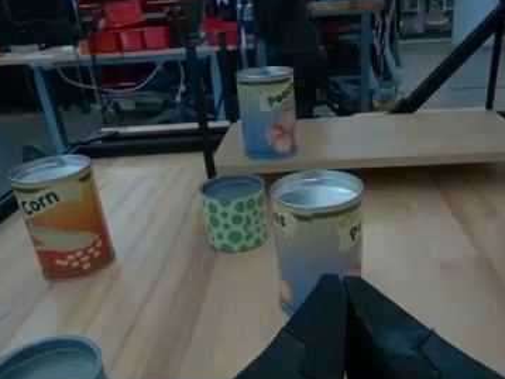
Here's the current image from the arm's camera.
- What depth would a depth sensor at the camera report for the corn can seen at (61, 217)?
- 15.8 in.
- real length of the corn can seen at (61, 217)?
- 4.5 in.
